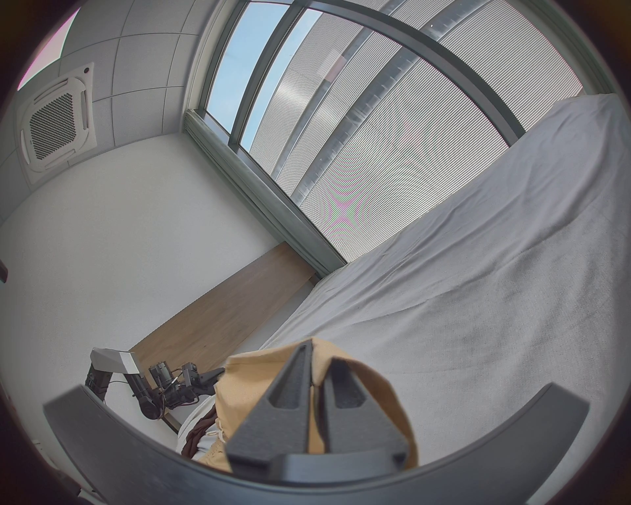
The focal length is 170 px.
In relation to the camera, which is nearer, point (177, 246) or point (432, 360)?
point (432, 360)

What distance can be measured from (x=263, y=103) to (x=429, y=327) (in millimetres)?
1746

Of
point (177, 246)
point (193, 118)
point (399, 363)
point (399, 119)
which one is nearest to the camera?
point (399, 363)

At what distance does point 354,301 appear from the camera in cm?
55.7

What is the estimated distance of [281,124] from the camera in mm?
1136

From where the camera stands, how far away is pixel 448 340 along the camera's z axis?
180 mm

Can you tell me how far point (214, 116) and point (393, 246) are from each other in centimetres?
234.4

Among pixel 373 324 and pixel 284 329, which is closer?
pixel 373 324

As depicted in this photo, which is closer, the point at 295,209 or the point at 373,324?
the point at 373,324

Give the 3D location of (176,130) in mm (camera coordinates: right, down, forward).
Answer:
(-1716, -1511, 1452)

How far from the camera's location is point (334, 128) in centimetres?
95.7

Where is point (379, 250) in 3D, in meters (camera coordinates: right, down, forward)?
(0.355, -0.013, 0.901)

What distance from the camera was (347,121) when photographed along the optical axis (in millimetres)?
894

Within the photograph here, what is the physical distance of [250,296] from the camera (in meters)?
1.099

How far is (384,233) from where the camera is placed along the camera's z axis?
3.604 ft

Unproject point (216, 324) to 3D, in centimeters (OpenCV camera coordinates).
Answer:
(-59.8, 43.6, 89.7)

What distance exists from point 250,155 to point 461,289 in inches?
71.43

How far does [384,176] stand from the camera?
0.938m

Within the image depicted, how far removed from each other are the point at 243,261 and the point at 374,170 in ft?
3.717

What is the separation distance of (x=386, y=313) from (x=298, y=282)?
1026 mm

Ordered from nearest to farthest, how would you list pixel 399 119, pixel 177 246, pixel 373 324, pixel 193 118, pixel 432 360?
pixel 432 360 → pixel 373 324 → pixel 399 119 → pixel 177 246 → pixel 193 118

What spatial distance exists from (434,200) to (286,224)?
3.450ft

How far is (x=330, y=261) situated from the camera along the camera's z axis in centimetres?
133.5
